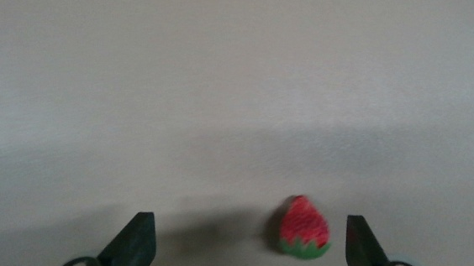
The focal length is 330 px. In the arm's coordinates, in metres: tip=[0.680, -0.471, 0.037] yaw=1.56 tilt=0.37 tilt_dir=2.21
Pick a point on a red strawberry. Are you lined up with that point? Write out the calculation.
Red strawberry: at (303, 226)
Where the gripper would land: (236, 219)
Offset right in the picture ≈ 0.037 m
Offset up in the picture ≈ -0.004 m
Picture right, in the arm's axes = (cos(yaw), sin(yaw)) = (cos(1.56), sin(1.56)) = (0.011, 1.000)
Picture up, in the arm's axes = (-sin(yaw), cos(yaw)) = (-1.000, 0.011)
Move = offset right × picture right + offset up × picture up = 0.037 × (0.011, 1.000) + (-0.004) × (-1.000, 0.011) = (0.004, 0.037) m
Target = tip + move = (0.680, -0.471) + (0.004, 0.037) = (0.684, -0.434) m
Distance to move = √(0.004² + 0.037²) = 0.037 m
Lined up (within 0.02 m)? 0.037 ≥ 0.02, so no
